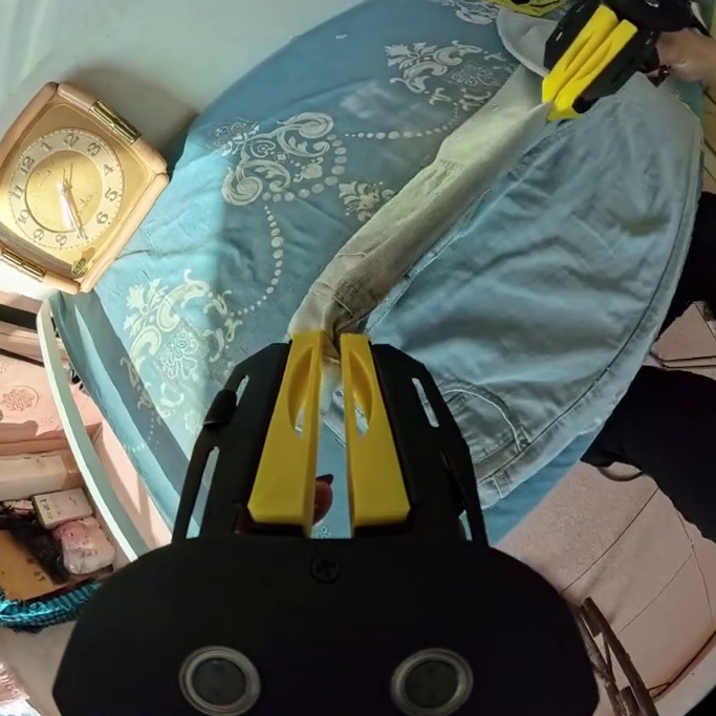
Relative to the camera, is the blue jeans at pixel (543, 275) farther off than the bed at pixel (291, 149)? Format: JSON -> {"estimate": false}
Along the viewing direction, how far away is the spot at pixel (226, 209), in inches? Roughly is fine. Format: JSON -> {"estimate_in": 20}
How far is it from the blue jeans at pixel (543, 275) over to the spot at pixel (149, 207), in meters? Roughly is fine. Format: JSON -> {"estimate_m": 0.83}
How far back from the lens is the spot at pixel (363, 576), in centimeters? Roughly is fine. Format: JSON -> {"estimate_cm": 5}
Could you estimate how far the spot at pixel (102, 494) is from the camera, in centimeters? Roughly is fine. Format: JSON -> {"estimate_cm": 37}
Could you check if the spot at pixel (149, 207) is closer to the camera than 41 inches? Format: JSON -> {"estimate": true}
